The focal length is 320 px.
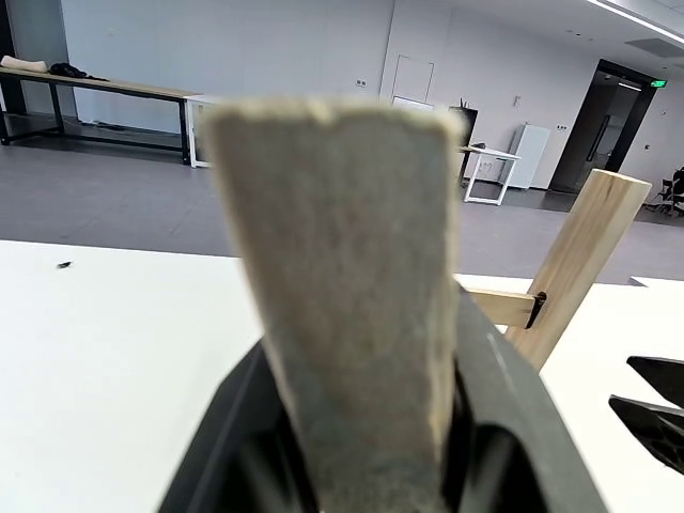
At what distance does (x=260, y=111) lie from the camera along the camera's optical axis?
41 mm

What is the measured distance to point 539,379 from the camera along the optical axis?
2.38 inches

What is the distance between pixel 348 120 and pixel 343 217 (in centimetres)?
1.3

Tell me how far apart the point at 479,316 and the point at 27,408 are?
343 mm

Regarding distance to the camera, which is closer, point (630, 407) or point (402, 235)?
point (402, 235)

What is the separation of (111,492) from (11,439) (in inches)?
3.55

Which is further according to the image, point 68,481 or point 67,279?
point 67,279

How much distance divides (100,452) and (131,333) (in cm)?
13.0

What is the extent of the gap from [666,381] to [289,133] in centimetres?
27.8

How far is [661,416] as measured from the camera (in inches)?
7.74

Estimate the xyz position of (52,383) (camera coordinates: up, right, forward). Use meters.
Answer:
(-0.093, -0.251, 0.270)

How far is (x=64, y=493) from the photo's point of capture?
0.20 meters

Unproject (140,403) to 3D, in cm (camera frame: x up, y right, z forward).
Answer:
(-10.9, -17.5, 27.0)

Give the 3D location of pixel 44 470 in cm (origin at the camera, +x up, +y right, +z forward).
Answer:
(-13.3, -20.6, 21.3)

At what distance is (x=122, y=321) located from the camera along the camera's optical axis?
346mm

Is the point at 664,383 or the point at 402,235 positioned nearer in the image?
the point at 402,235

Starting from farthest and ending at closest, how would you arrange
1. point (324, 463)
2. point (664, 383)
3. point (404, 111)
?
point (664, 383)
point (324, 463)
point (404, 111)

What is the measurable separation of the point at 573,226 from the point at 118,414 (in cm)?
37.0

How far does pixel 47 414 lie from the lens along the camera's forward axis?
248 mm

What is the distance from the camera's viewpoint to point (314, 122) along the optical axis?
0.137 ft

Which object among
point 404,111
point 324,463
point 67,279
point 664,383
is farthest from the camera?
point 67,279

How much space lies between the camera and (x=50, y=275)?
38.6 cm

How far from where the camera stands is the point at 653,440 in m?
0.20
